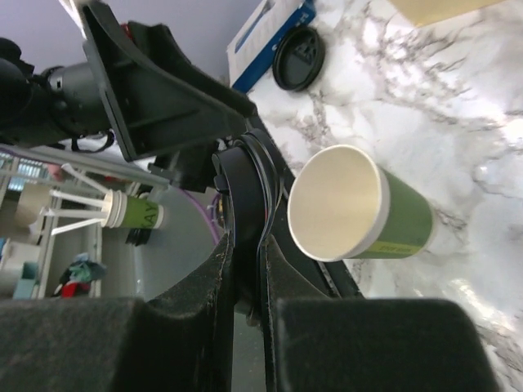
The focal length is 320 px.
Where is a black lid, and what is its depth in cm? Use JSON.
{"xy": [300, 52], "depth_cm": 47.0}
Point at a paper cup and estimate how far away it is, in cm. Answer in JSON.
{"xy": [351, 211], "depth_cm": 29.0}
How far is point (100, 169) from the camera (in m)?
0.72
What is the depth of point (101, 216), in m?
0.73
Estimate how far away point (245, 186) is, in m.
0.12
